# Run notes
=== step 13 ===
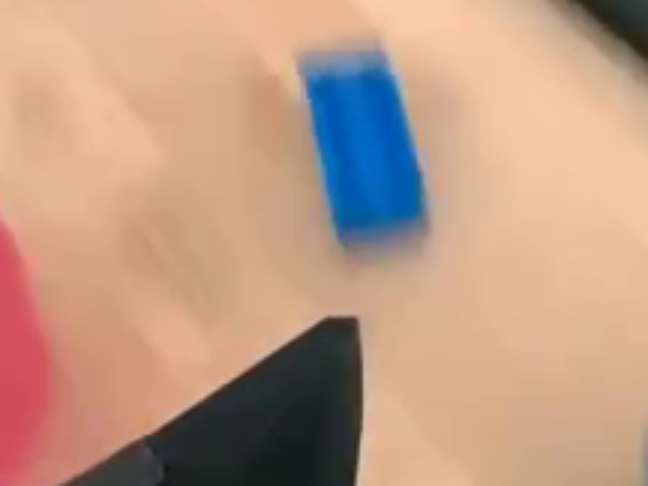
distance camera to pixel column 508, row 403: 30 centimetres.
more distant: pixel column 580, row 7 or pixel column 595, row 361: Pixel column 580, row 7.
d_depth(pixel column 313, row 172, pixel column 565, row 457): 6 centimetres.
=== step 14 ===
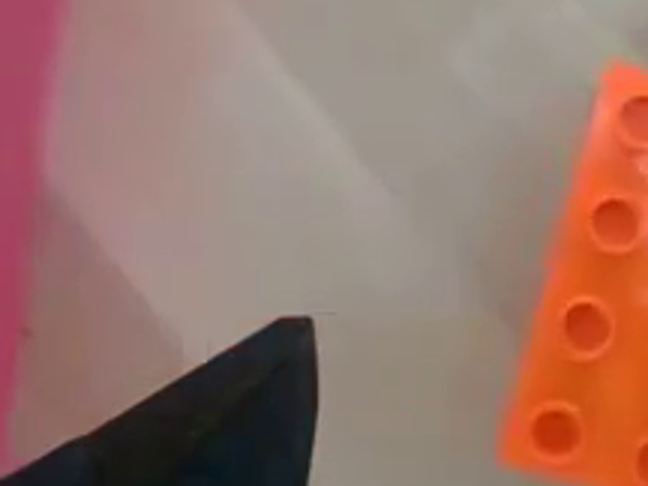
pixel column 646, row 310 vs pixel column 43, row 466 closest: Pixel column 43, row 466.
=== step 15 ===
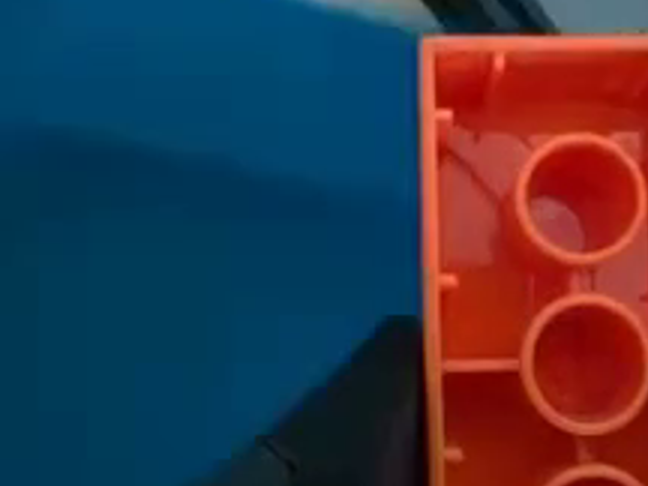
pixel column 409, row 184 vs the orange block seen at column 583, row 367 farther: Pixel column 409, row 184.
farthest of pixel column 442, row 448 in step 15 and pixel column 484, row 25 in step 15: Pixel column 484, row 25 in step 15.
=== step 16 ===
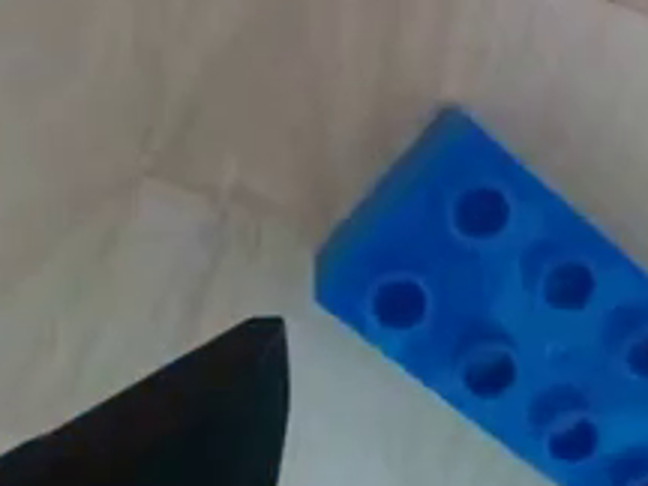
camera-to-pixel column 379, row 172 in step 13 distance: 32 centimetres.
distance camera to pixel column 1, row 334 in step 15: 21 centimetres.
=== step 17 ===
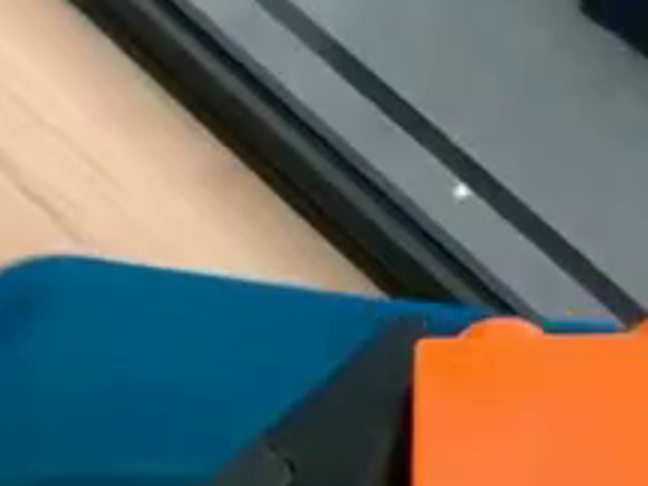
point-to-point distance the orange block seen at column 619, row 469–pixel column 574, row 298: 161 centimetres.
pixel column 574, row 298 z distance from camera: 163 centimetres.
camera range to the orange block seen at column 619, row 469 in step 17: 7 centimetres.
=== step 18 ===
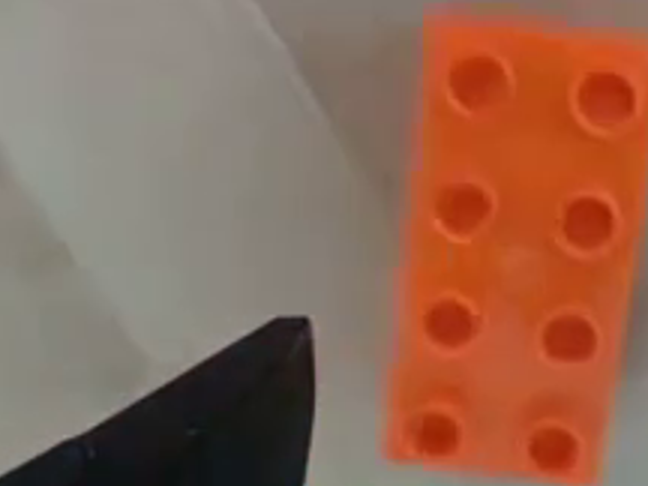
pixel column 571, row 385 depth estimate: 13 centimetres.
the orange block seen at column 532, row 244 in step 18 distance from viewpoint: 13 centimetres.
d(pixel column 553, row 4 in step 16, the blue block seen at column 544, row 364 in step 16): 5 centimetres.
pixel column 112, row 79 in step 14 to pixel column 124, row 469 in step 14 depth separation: 11 centimetres.
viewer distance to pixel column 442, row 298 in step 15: 10 centimetres.
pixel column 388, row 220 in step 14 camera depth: 17 centimetres.
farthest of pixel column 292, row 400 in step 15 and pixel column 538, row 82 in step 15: Pixel column 292, row 400 in step 15.
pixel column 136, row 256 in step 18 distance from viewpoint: 17 centimetres.
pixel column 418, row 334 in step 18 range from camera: 13 centimetres.
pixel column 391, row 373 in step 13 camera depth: 31 centimetres.
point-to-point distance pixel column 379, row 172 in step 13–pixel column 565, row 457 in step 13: 11 centimetres.
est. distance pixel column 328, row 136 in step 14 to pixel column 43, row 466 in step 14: 10 centimetres.
